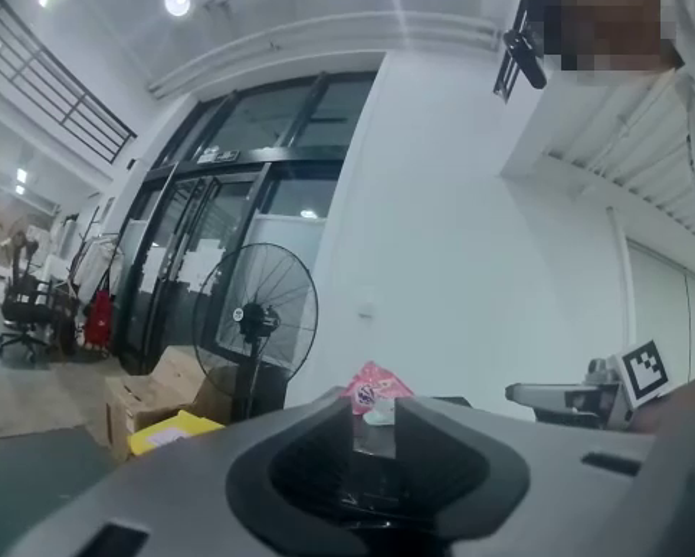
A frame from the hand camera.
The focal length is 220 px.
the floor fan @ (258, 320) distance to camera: 106 cm
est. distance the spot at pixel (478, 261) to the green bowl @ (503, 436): Not in view
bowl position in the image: No bowl in this image
